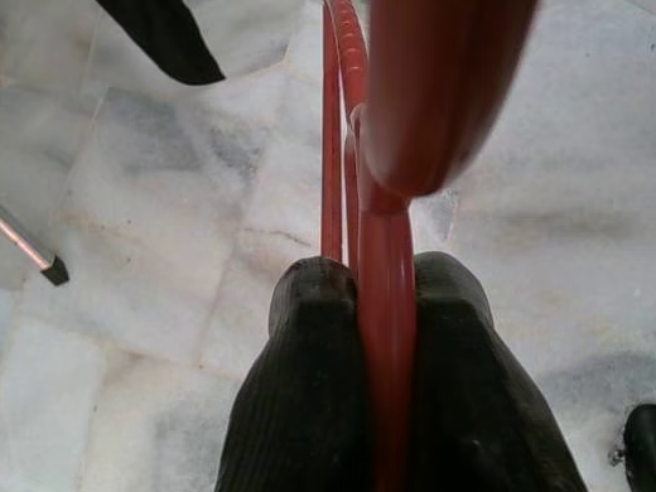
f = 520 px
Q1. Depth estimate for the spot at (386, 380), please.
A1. 2.6 inches.

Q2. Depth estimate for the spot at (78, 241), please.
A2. 29.6 inches.

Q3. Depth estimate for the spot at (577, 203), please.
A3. 27.5 inches.

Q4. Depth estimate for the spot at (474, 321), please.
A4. 2.7 inches.

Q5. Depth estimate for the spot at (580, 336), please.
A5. 26.1 inches.

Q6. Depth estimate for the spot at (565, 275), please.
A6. 26.7 inches.

